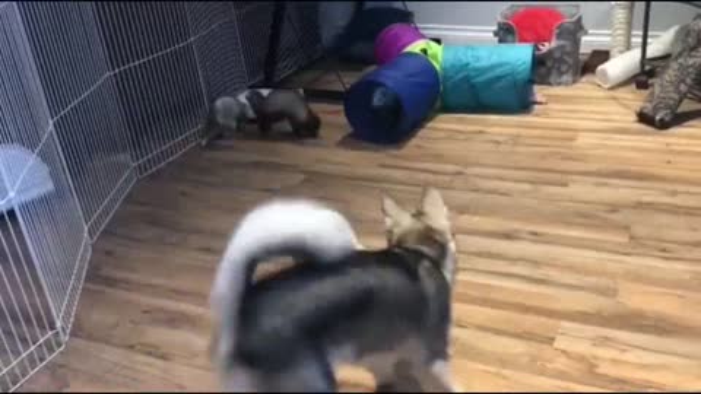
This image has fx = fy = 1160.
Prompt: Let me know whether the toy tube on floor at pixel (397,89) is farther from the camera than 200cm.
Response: Yes

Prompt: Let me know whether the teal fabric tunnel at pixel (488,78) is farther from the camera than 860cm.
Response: No

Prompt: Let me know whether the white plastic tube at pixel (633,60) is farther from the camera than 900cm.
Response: No

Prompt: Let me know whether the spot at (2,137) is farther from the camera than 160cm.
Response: Yes

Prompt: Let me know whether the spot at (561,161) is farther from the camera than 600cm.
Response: No

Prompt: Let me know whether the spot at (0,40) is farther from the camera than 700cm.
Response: No

